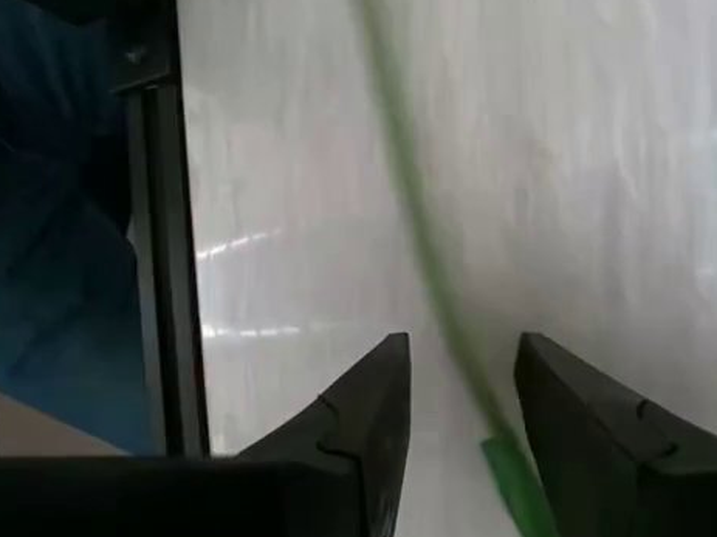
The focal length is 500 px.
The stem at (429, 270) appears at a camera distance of 11.1 cm.
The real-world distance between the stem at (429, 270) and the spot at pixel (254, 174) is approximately 5.4 cm.
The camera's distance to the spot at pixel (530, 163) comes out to 10.1 cm.
